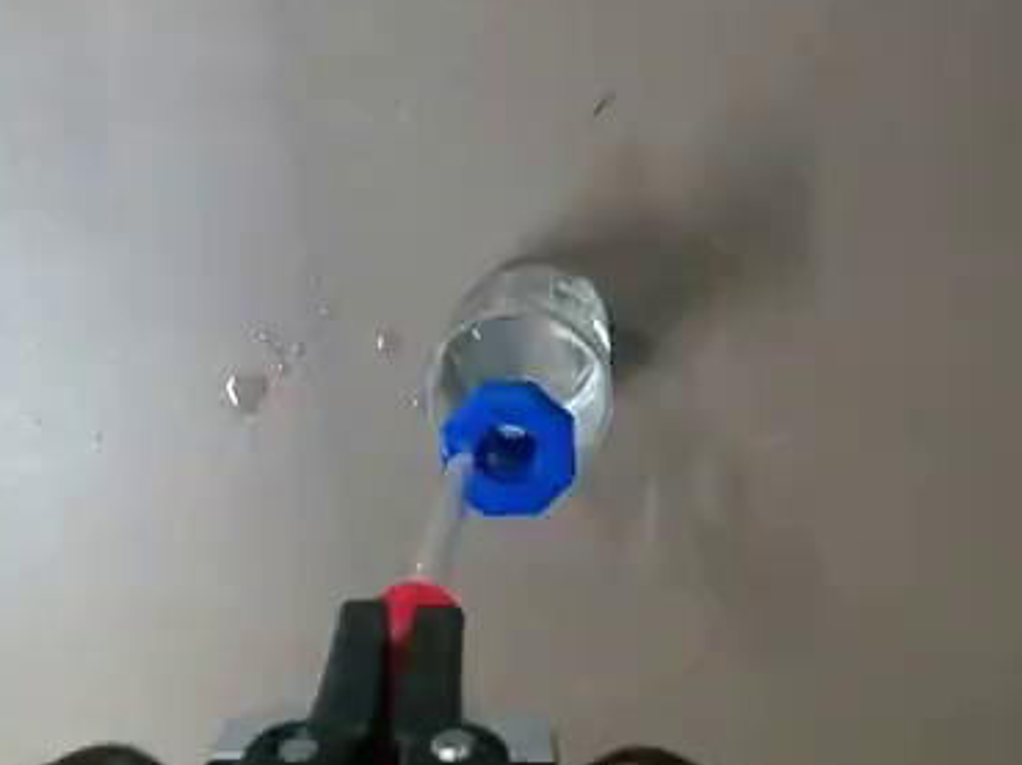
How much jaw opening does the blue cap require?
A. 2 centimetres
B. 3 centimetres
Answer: B. 3 centimetres
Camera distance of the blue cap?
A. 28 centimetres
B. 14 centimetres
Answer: A. 28 centimetres
